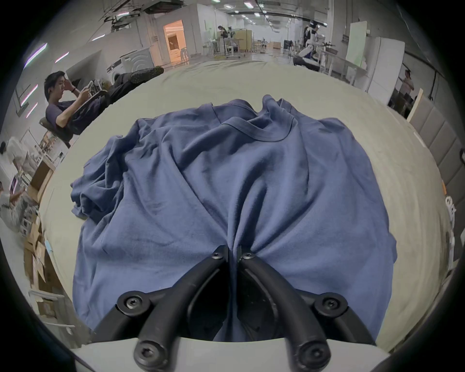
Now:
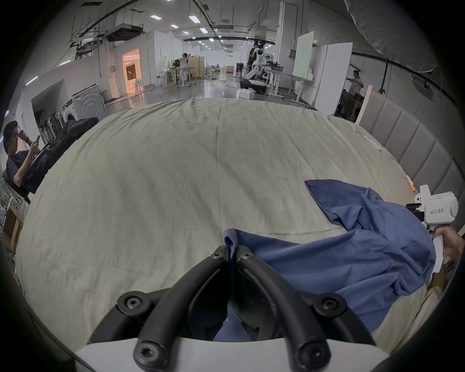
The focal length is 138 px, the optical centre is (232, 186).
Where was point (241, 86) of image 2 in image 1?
[294, 63]
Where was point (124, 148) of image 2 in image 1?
[238, 79]
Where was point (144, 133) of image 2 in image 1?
[252, 74]
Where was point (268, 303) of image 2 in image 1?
on the gripper
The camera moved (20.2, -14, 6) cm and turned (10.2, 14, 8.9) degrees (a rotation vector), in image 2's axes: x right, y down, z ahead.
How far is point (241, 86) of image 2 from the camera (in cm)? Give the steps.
Match in image 1: (294, 63)
Lens distortion: too large to triangulate
Depth ~ 303.2 cm
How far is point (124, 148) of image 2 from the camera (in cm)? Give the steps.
Match in image 1: (238, 79)
Lens distortion: too large to triangulate
Depth ~ 31.7 cm
